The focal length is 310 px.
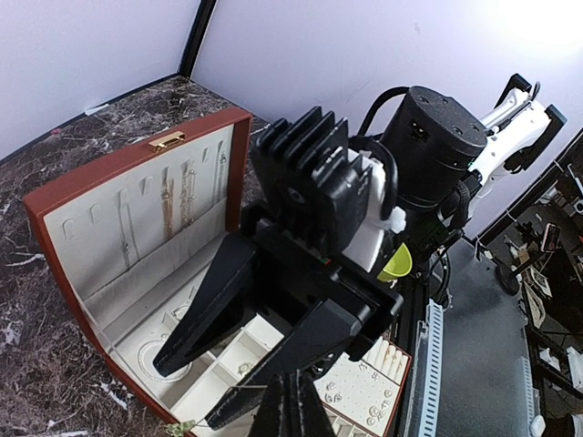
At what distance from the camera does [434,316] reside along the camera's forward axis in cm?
55.4

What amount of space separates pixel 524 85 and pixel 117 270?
1.631 ft

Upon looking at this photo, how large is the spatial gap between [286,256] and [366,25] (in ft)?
2.258

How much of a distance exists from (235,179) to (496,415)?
660 millimetres

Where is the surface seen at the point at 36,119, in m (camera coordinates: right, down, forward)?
(-0.449, -0.181, 0.424)

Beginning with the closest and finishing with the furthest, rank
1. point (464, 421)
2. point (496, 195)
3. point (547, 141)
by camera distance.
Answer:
point (547, 141)
point (464, 421)
point (496, 195)

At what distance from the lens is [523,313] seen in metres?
0.721

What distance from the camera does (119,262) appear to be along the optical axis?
0.832 feet

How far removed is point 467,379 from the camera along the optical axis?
47.8cm

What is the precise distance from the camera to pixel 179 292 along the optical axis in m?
0.339

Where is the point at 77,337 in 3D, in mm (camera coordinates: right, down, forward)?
(-237, 135, 288)

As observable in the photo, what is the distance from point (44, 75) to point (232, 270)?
52.8cm

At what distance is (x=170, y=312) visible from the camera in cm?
34.3

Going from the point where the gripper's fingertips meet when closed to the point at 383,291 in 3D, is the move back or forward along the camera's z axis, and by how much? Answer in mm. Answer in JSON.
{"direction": "forward", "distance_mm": 50}

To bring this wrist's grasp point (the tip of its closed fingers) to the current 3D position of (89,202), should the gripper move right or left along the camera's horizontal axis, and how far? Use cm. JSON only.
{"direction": "left", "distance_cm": 14.3}

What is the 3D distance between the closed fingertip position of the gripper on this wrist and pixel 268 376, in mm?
31

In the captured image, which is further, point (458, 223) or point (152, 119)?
point (152, 119)

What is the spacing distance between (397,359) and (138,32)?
80.5 cm

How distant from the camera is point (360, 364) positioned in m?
0.396

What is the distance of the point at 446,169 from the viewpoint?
156mm

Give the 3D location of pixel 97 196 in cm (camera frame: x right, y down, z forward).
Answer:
(-13.6, -1.7, 20.0)

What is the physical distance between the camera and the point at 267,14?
677mm

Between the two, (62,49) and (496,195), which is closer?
(62,49)

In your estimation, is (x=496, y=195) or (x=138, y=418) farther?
(x=496, y=195)

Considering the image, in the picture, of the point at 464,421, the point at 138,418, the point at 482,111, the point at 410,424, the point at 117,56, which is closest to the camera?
the point at 138,418

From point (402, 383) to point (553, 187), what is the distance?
0.684 meters

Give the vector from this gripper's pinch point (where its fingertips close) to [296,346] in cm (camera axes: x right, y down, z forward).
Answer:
(0.3, 0.0, 3.4)
